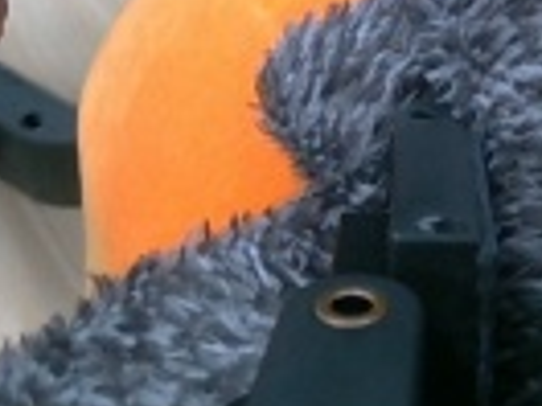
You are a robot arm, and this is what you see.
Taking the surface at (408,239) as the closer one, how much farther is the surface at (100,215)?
6.2 cm
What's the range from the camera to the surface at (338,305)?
7.1 cm
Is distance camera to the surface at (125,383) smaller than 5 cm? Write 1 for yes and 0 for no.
0
